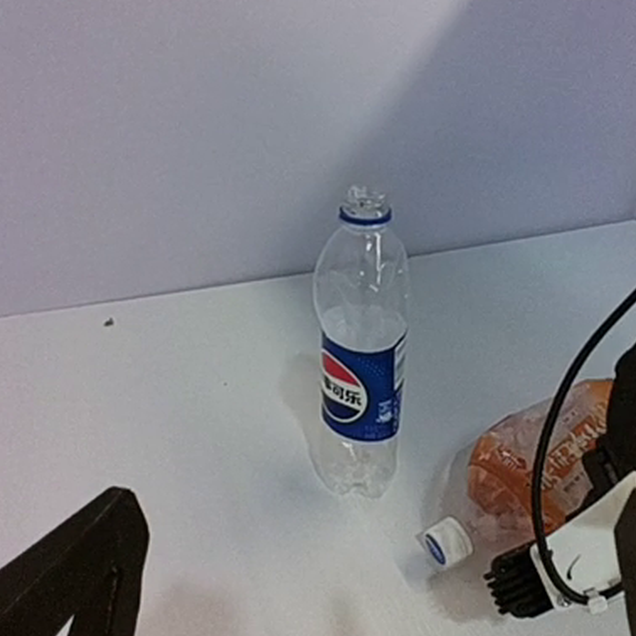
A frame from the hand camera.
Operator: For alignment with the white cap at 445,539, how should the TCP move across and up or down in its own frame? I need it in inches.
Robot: It's 1.6 in right and 9.2 in down.
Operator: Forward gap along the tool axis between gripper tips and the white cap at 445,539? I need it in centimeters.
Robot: Something like 16.0 cm.
